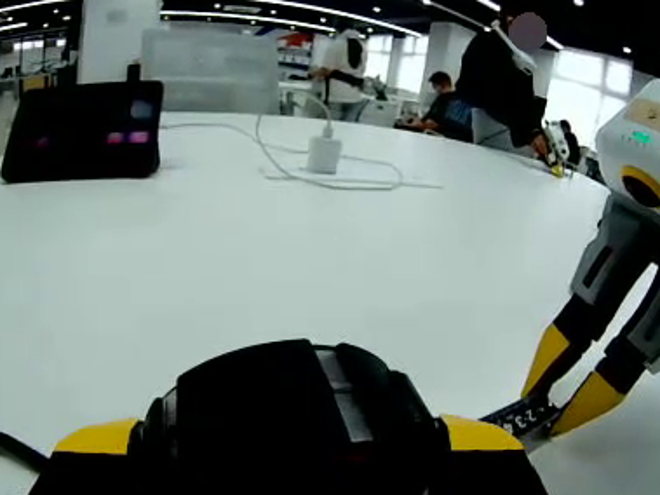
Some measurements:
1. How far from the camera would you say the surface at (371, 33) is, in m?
about 5.356 m
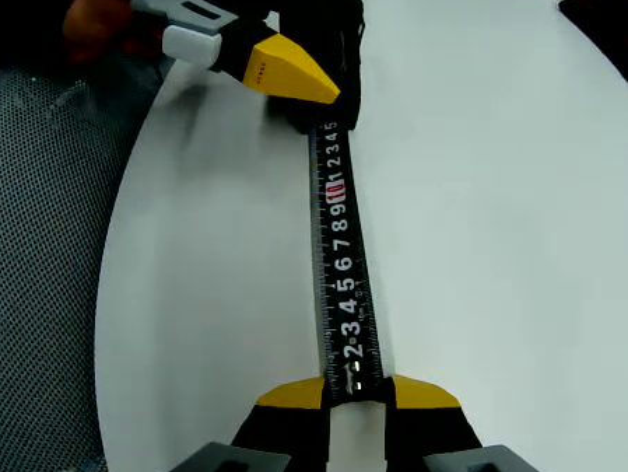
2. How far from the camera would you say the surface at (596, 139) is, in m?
about 0.142 m
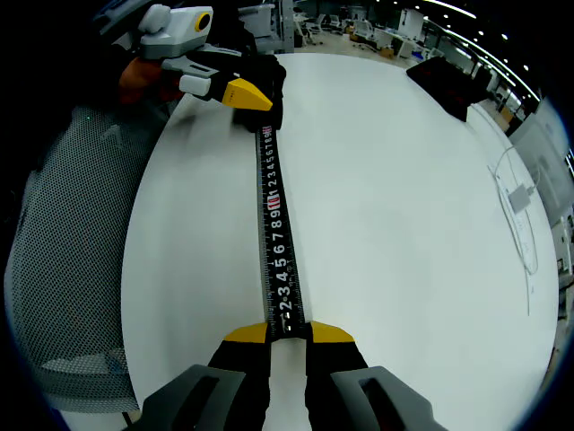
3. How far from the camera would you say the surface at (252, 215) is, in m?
about 0.153 m
